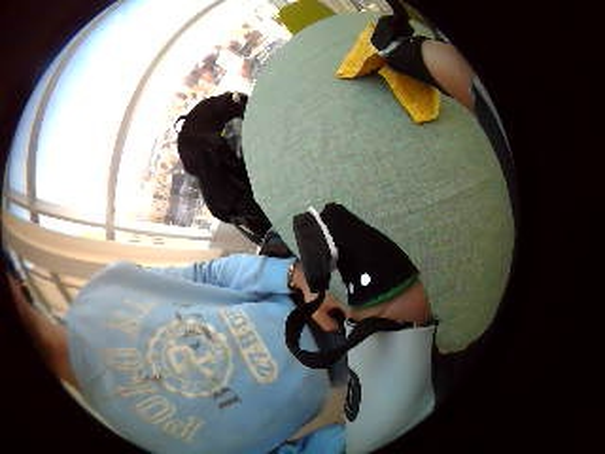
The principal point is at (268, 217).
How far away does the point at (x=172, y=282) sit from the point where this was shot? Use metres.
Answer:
0.236 m
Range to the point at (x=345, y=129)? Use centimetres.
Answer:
17.3 cm
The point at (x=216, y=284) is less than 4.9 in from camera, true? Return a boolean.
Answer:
False
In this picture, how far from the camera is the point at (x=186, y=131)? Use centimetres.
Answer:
53.8 cm
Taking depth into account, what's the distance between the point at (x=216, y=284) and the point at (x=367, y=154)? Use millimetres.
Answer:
367 mm
